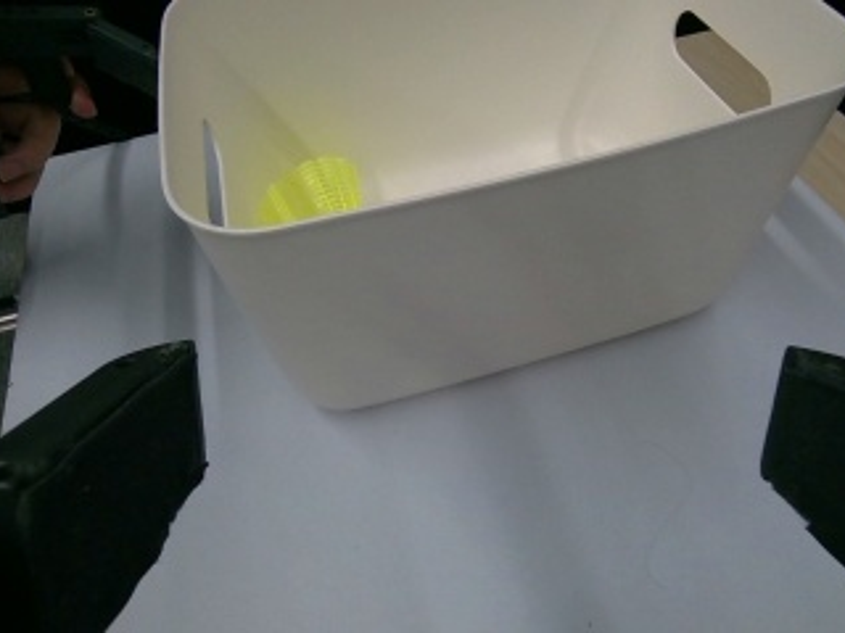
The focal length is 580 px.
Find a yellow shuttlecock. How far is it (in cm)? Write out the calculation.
Pixel: (318, 191)
Endpoints: (265, 198), (358, 179)
Apparent span = √((358 − 265)² + (198 − 179)²) = 95 px
True span ≈ 5.5 cm
Depth = focal length × true span / apparent span = 580 × 5.5 / 95 = 33.6 cm
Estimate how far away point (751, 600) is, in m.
0.238
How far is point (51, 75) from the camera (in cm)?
28.9
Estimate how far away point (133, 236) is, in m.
0.386
